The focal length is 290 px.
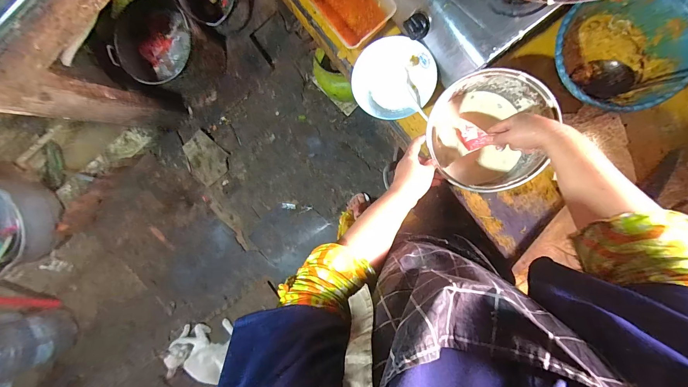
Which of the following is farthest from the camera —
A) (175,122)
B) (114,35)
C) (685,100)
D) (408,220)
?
(175,122)

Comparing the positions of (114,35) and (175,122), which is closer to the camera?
(114,35)

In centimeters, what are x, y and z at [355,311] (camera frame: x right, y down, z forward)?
(1.1, 12.3, 30.4)

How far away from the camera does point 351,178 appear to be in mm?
1286

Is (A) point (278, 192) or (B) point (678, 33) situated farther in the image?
(A) point (278, 192)

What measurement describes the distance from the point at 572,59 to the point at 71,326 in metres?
2.22

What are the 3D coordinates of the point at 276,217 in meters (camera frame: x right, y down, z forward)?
(-0.314, 0.110, 1.347)

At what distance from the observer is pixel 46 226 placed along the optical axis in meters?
1.30

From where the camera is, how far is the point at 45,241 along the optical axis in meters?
1.32

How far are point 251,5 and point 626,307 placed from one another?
1518mm

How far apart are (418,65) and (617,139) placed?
39.5cm

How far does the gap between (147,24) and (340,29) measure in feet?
3.72

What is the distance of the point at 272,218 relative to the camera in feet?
4.42

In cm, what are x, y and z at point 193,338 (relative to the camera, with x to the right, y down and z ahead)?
(-68.3, 65.5, 132.2)

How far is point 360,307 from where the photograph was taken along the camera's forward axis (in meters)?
0.30

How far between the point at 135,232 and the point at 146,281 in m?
0.25

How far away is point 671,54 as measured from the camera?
0.51 m

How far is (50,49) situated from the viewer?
729mm

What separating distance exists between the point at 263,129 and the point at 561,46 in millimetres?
1135

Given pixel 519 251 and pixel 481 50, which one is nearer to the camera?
pixel 481 50

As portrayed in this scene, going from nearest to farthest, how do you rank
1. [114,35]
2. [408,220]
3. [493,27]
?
1. [493,27]
2. [408,220]
3. [114,35]

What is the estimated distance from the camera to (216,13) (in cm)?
131.1

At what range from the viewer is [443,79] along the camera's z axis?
58.1cm
